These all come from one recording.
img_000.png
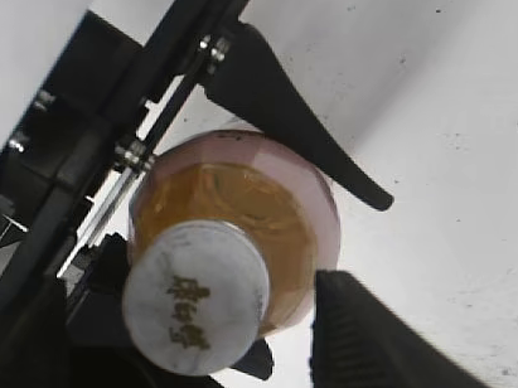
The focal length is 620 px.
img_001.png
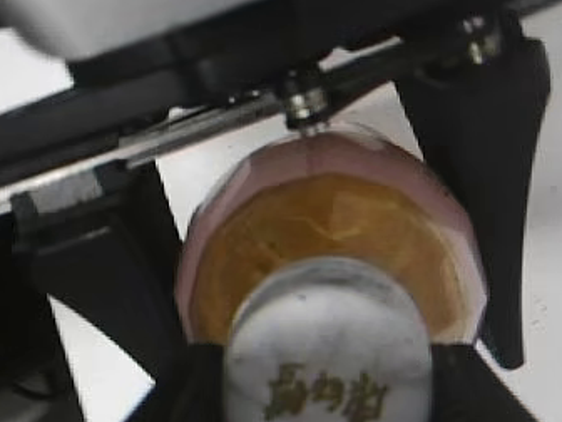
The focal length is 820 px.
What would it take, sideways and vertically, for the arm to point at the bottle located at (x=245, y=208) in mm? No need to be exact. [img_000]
right: 15mm and up: 1mm

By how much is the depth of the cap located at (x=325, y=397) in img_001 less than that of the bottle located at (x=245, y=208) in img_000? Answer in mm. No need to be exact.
53mm

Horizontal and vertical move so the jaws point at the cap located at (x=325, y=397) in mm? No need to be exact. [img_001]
left: 1mm and up: 7mm

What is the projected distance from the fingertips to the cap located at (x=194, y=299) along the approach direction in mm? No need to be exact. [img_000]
roughly 8mm

